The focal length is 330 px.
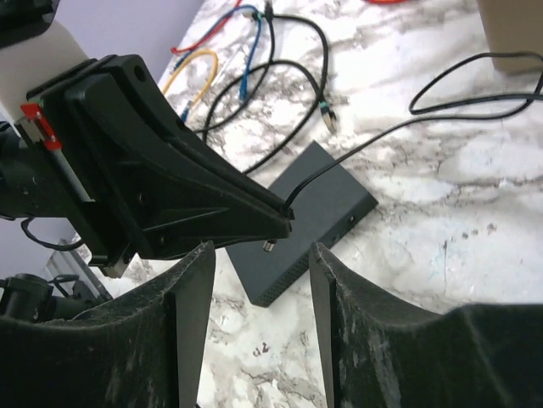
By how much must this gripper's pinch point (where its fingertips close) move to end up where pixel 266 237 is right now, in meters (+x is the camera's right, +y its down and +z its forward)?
(0.002, -0.002, 0.040)

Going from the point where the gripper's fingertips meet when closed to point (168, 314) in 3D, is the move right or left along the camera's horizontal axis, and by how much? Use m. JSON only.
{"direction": "left", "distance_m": 0.021}

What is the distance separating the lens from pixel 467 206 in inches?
10.58

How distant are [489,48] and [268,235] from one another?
0.241 meters

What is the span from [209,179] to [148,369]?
109 millimetres

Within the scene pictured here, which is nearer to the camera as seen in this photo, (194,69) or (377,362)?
(377,362)

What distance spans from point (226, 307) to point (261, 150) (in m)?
0.207

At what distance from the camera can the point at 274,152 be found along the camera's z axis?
0.419 meters

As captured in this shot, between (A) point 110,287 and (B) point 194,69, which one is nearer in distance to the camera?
(A) point 110,287

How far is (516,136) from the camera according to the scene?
0.875 feet

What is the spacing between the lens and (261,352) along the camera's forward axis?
1.092ft

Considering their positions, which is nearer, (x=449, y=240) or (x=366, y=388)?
(x=366, y=388)

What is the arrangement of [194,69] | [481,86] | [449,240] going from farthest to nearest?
[194,69] → [481,86] → [449,240]

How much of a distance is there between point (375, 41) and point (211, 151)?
1.048 feet

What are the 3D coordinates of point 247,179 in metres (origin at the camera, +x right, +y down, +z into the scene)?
(-0.015, -0.015, 0.185)

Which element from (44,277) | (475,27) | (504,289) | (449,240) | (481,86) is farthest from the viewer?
(44,277)

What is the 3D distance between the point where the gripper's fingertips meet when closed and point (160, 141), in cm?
7.1

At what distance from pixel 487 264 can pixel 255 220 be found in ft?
0.604

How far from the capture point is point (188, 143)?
0.174 meters

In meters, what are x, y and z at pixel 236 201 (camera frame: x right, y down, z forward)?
(-0.020, -0.002, 0.174)

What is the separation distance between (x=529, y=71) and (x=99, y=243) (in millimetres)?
352

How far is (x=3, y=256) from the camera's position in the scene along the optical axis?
696 millimetres

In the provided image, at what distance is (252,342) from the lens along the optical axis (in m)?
0.345

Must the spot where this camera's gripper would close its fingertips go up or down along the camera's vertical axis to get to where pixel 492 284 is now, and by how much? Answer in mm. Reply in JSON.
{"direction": "down", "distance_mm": 37}

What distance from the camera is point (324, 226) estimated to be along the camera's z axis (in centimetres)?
31.5

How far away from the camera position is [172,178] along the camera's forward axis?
15.8 cm

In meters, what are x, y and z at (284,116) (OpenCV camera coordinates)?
(0.014, -0.121, 0.451)
